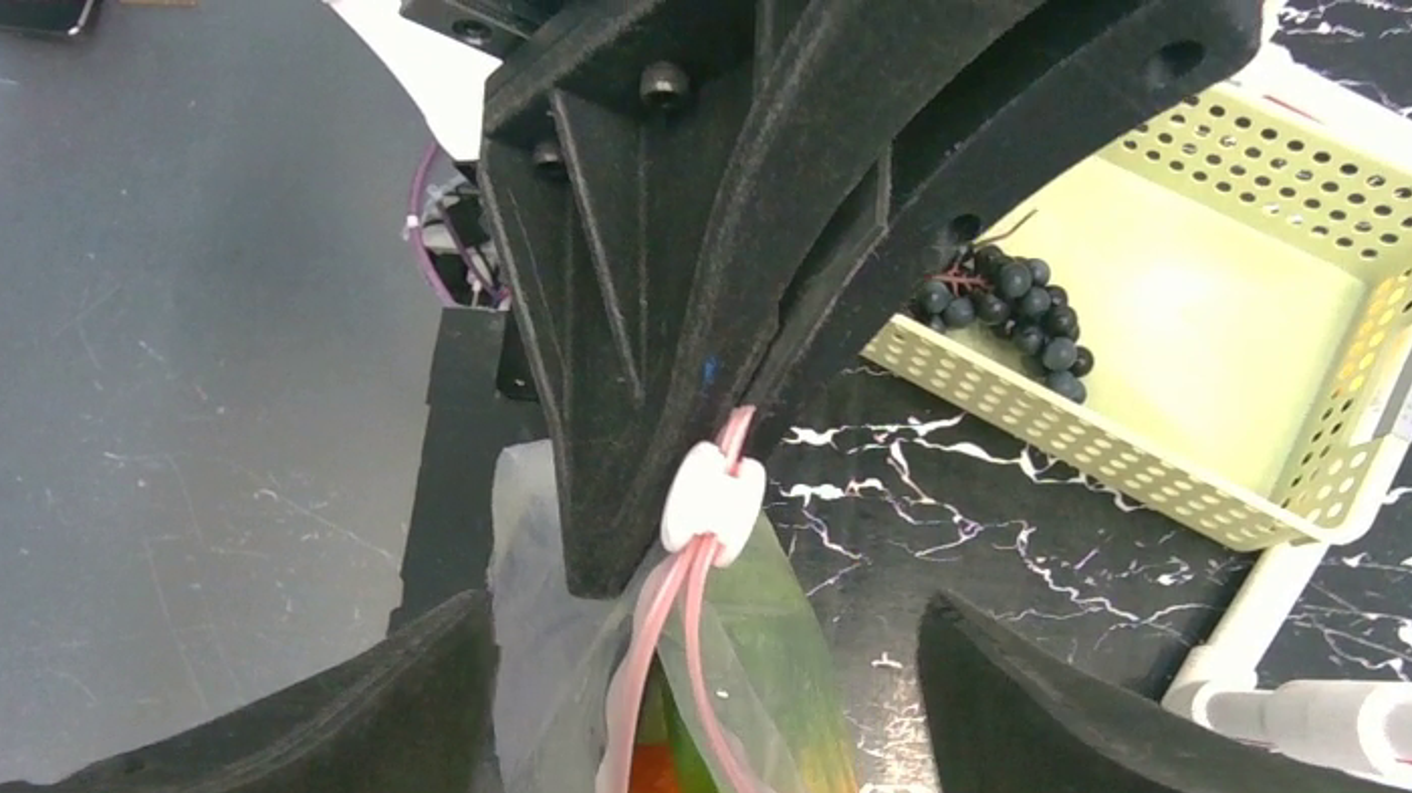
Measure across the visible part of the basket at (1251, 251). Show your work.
Real size ≈ 21.7 cm
Edges: (1097, 478), (1284, 109)
Size in the image = √((1284 - 1097)² + (478 - 109)²) = 414 px
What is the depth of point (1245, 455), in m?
0.493
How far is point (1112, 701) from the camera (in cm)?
9.7
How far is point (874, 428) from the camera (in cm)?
51.4
